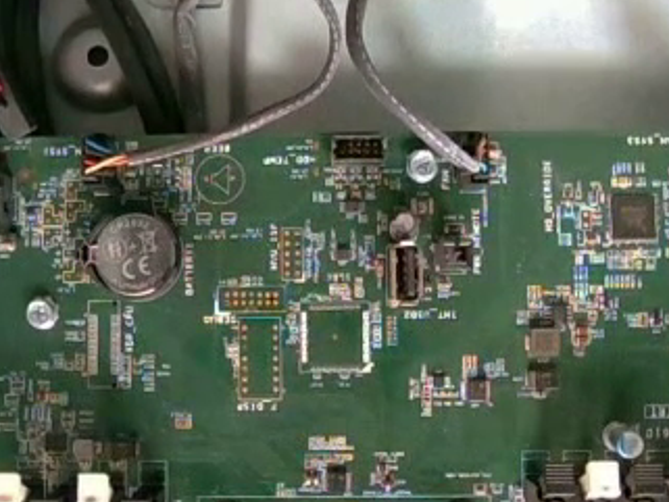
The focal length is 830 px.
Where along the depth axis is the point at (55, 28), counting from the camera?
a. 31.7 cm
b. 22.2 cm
b. 22.2 cm
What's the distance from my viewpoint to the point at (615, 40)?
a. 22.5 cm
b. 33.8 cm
a. 22.5 cm
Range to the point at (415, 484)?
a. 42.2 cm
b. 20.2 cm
b. 20.2 cm
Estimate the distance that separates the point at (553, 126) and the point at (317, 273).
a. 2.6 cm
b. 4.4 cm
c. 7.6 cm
c. 7.6 cm
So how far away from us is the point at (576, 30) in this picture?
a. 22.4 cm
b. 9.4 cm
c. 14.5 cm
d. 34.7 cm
a. 22.4 cm
